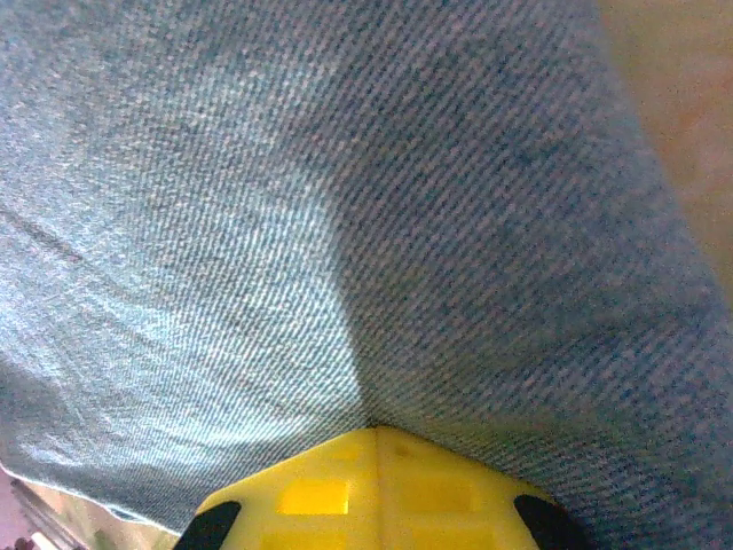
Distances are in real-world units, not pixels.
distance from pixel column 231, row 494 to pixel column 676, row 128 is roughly eight centimetres
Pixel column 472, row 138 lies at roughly seven centimetres from the camera.
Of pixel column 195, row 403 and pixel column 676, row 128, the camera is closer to pixel column 676, row 128.
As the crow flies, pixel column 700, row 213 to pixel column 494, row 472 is five centimetres.
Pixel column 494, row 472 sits seven centimetres from the camera.
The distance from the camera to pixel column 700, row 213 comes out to six centimetres.
